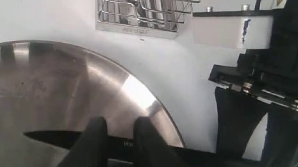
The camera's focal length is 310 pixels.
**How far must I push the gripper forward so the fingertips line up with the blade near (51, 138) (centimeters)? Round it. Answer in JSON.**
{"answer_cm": 13}

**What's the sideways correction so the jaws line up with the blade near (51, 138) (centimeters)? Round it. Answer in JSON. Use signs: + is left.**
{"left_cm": 6}

